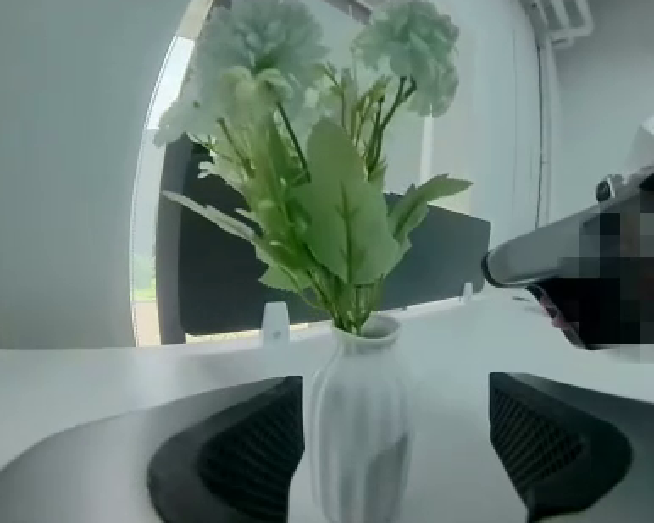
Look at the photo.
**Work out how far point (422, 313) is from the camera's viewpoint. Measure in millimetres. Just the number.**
550

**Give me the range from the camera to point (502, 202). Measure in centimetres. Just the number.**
93.5

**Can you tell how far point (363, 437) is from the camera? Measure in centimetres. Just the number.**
10.1

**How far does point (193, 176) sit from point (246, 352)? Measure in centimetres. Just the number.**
23.8

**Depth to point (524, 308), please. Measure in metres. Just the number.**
0.581

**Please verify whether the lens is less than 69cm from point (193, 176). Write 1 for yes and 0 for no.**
1

